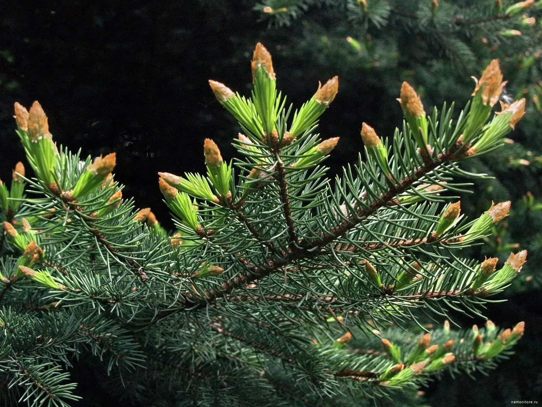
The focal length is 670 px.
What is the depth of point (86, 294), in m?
0.368
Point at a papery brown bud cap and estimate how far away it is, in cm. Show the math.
Pixel: (490, 83)
Edge pixels: (486, 105), (495, 59)
Size in pixels = sqrt((495 - 486)^2 + (105 - 59)^2) = 47 px
True size: about 1.7 cm
Distance = focal length * true size / size in pixels = 670 * 1.7 / 47 = 24.2 cm
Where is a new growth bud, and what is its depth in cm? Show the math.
Pixel: (414, 115)
Edge pixels: (404, 82), (426, 154)
Size in pixels = sqrt((426 - 404)^2 + (154 - 82)^2) = 75 px
True size: about 2.9 cm
Distance = focal length * true size / size in pixels = 670 * 2.9 / 75 = 25.9 cm
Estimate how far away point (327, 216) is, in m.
0.320
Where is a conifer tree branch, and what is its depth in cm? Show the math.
Pixel: (386, 196)
Edge pixels: (308, 248), (467, 146)
Size in pixels = sqrt((467 - 308)^2 + (248 - 146)^2) = 189 px
True size: about 8.2 cm
Distance = focal length * true size / size in pixels = 670 * 8.2 / 189 = 29.1 cm
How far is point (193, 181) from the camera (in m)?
0.303
